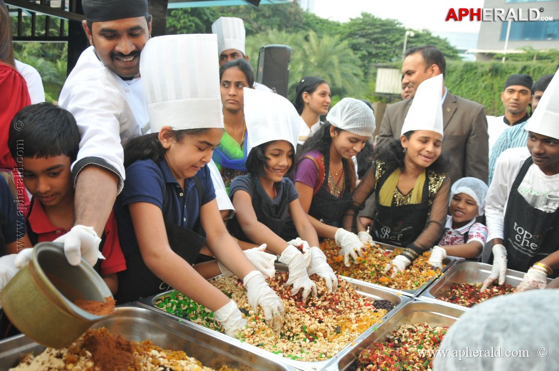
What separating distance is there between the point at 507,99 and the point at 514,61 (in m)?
15.7

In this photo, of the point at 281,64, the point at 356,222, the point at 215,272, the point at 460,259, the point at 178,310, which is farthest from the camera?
the point at 281,64

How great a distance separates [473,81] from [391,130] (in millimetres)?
16060

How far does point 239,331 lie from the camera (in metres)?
1.48

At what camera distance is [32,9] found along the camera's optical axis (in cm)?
335

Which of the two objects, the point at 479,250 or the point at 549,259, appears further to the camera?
the point at 479,250

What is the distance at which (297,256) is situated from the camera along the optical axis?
1931mm

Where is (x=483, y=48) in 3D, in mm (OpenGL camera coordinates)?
(10173, 6823, -21922)

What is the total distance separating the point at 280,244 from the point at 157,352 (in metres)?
0.90

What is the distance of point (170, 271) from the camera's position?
4.87ft

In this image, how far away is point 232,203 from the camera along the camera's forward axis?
221cm

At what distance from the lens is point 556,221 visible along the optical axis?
2.33 metres

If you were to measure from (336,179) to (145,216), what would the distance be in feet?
5.07

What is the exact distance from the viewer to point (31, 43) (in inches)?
384

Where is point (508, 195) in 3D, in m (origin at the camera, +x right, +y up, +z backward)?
(1.35, -0.06, -2.59)

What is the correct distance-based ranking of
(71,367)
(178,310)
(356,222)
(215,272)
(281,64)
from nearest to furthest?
(71,367) → (178,310) → (215,272) → (356,222) → (281,64)

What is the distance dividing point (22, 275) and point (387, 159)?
2.35m

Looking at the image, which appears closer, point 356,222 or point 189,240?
point 189,240

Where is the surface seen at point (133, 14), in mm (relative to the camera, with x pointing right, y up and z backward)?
(-571, 669, -1717)

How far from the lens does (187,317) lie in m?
1.58

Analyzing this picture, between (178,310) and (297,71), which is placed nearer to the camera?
(178,310)

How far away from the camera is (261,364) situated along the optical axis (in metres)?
1.34

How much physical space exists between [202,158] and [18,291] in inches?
32.3
